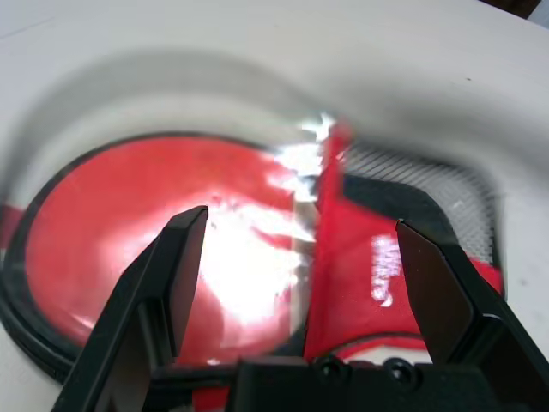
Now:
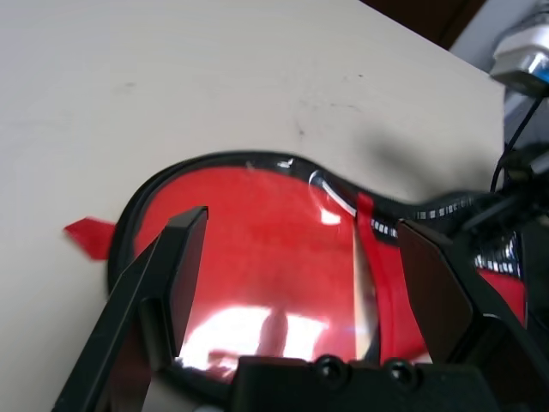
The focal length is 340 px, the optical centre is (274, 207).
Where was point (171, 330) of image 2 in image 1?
on the gripper
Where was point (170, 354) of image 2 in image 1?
on the gripper
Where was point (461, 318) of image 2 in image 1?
on the gripper
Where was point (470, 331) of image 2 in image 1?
on the gripper
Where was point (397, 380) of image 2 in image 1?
on the gripper
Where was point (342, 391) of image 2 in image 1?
on the gripper
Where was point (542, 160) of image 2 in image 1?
out of view
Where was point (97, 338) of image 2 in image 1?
on the gripper
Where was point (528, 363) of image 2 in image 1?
on the gripper
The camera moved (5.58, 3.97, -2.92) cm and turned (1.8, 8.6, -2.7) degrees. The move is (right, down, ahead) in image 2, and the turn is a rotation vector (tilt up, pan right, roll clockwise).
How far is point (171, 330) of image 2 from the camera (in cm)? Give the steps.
Match in image 1: it moves with the camera, so can't triangulate
Estimated depth ≈ 8.2 cm
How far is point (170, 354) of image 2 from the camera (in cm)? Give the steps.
Match in image 1: it moves with the camera, so can't triangulate
Estimated depth ≈ 8.6 cm
